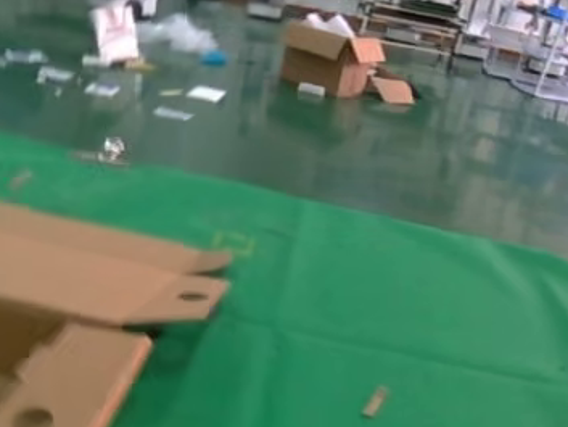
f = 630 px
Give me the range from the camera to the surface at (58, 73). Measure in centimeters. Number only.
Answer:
350.5
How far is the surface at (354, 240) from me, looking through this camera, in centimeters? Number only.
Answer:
67.2
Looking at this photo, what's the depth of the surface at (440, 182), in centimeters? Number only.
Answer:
317.7
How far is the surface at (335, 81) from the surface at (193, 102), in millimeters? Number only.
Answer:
973
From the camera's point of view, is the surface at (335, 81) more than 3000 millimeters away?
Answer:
Yes
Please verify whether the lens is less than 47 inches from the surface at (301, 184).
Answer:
No
